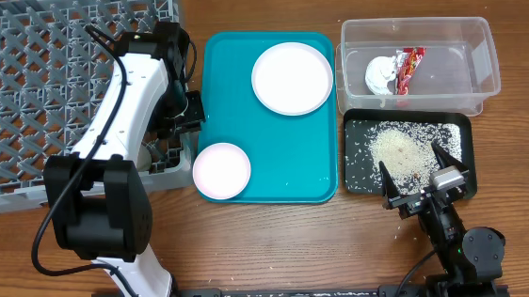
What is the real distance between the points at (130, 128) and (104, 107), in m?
0.048
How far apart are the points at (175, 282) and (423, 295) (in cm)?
41.2
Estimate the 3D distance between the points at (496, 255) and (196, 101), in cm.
52.2
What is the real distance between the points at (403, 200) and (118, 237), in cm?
43.3
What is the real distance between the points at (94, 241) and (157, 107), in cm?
27.3
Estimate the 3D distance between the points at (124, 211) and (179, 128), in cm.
29.9
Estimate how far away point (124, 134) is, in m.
0.487
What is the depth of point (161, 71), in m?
0.576
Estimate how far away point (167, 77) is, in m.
0.599
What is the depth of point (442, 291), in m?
0.644
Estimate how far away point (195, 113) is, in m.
0.750
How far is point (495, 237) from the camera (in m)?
0.590
